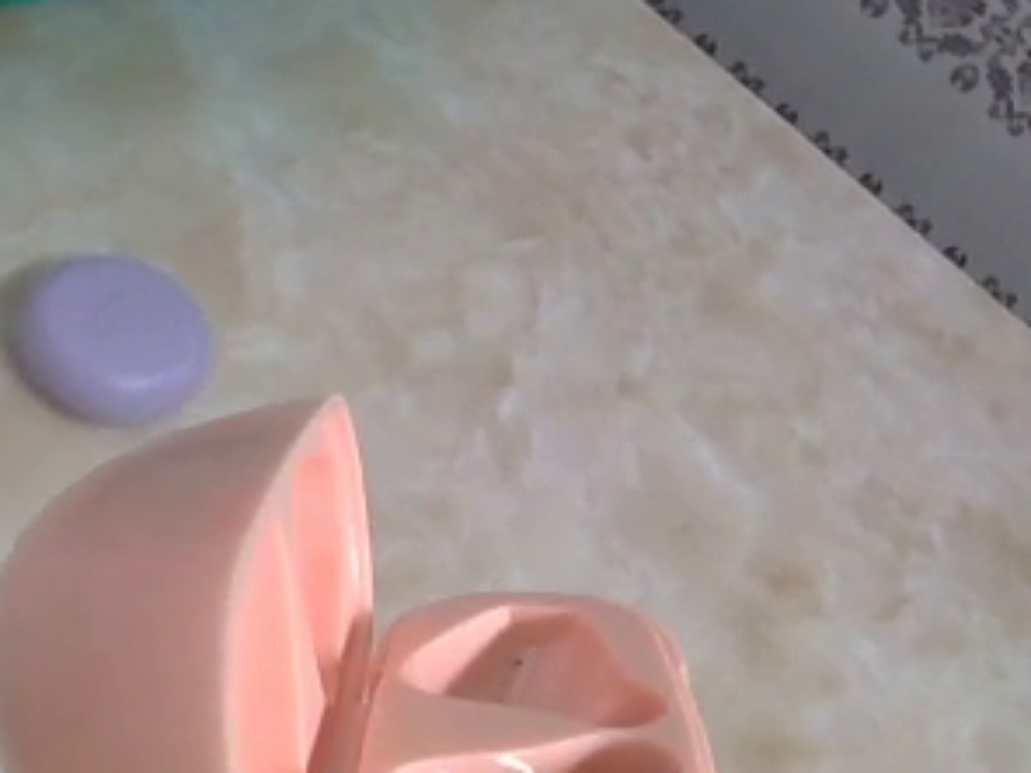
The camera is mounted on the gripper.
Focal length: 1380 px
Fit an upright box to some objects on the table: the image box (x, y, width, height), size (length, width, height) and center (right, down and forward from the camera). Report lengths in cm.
- purple round object: [10, 254, 202, 171], [4.8, 4.1, 2.1], [-10.5, -0.8, 35.4] cm

